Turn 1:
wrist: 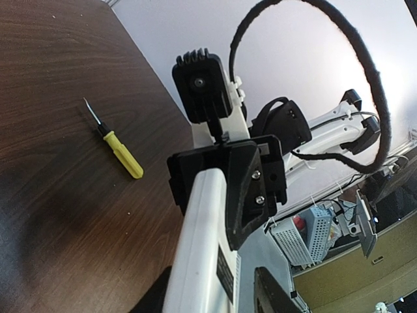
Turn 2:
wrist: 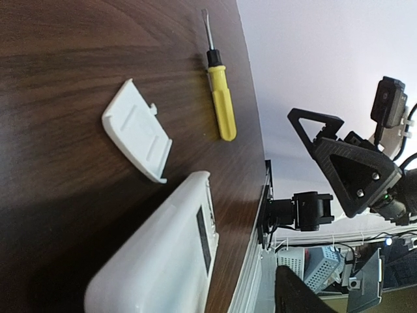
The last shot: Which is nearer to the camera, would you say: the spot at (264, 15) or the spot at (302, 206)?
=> The spot at (302, 206).
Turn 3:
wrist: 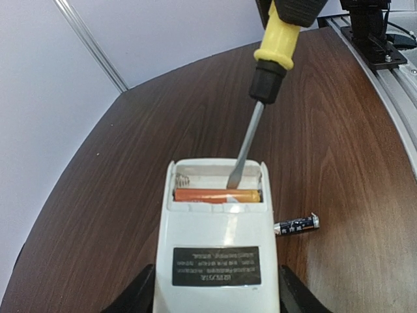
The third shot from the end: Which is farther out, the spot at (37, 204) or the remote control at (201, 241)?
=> The spot at (37, 204).
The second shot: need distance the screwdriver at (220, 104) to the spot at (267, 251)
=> ~416 millimeters.
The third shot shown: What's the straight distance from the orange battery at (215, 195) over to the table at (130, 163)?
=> ~291 millimeters.
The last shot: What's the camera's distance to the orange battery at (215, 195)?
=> ~108 millimeters.
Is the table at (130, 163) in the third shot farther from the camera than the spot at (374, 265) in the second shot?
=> Nope.
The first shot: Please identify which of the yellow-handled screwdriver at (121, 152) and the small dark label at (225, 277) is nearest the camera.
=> The small dark label.
